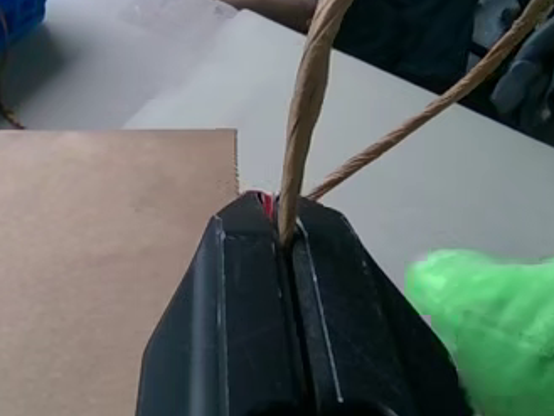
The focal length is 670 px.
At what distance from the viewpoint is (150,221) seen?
6.94 inches

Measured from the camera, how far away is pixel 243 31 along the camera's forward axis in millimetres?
627

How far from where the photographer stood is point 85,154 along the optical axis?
0.634 ft

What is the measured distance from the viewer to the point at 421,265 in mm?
202

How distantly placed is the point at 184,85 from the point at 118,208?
0.353 m

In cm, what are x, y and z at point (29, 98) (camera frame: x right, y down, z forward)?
(-16.7, -7.4, 43.4)

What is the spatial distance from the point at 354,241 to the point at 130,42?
496mm

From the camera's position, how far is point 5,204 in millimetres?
174

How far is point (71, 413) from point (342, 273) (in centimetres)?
8.5

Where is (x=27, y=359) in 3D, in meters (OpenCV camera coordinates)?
(-0.054, 0.033, 0.141)

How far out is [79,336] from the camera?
147 millimetres

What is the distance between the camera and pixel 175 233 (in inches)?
6.91

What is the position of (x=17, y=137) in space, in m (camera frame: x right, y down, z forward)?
(-0.080, -0.022, 0.198)

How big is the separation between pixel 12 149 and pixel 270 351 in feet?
0.503

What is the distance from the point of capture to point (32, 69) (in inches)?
18.08

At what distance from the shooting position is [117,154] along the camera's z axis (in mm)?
195

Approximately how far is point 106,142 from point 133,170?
16 millimetres
